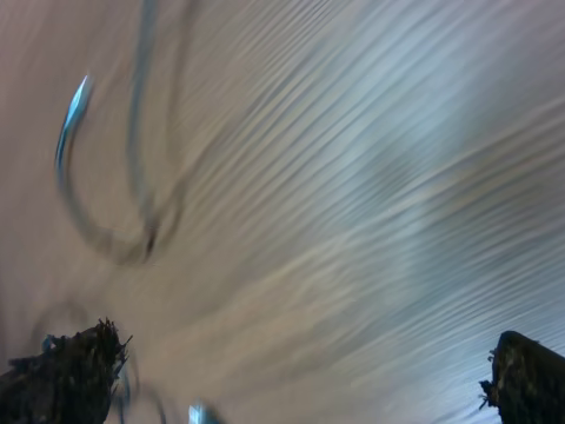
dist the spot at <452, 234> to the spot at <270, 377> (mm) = 203
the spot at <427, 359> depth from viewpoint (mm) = 280
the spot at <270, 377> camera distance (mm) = 342
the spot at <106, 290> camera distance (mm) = 400
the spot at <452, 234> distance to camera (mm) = 255
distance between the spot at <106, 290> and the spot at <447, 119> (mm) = 356
